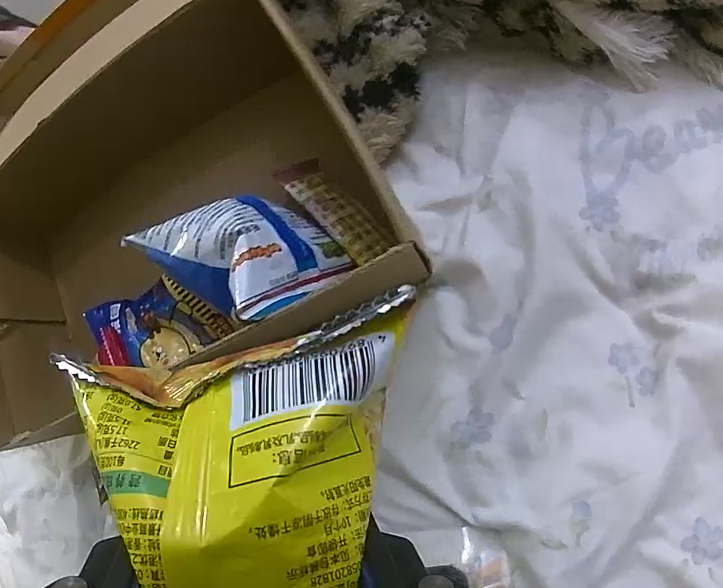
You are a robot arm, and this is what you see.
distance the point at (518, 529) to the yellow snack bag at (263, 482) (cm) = 16
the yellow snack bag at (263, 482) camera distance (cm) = 7
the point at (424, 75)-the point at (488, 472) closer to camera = point at (488, 472)
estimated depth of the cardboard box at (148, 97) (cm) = 27
